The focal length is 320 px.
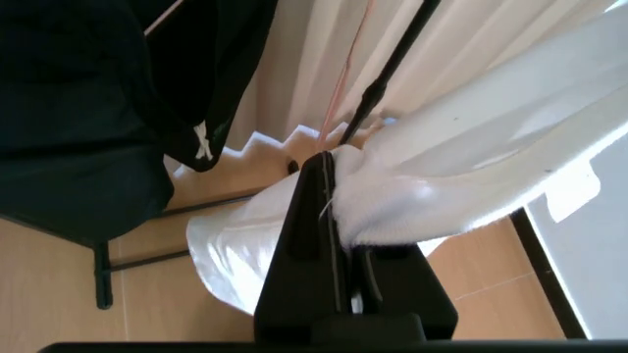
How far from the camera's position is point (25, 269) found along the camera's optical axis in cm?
105.1

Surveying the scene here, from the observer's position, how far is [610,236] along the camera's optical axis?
1049 mm

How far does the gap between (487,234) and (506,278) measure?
19.1cm

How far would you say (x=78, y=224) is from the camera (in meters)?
0.406

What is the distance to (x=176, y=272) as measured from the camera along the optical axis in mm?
1151

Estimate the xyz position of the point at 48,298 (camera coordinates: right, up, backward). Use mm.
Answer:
(-862, -410, -1028)

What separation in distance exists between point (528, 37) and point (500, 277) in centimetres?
91.9

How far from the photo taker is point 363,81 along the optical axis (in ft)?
3.481

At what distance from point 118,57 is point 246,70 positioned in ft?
1.075

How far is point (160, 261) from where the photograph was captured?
1151 mm

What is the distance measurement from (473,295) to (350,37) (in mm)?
1075

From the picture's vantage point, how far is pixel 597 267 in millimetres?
1094

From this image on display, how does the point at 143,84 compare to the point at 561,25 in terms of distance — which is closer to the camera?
the point at 143,84

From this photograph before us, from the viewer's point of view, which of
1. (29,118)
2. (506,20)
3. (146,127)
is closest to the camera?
(29,118)

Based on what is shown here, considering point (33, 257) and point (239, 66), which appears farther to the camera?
point (33, 257)

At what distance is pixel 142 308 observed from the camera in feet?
3.530

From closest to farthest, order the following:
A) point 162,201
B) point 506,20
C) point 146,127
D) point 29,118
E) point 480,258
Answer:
point 29,118
point 146,127
point 162,201
point 506,20
point 480,258

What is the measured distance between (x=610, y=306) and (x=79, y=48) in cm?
152.3

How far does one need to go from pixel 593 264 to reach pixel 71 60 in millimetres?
1499

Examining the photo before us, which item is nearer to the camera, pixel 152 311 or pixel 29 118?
pixel 29 118

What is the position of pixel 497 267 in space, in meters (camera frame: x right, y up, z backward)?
(0.771, -0.392, -1.327)

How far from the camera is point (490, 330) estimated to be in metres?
1.212

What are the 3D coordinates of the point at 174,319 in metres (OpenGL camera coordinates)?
(-0.475, -0.499, -1.082)
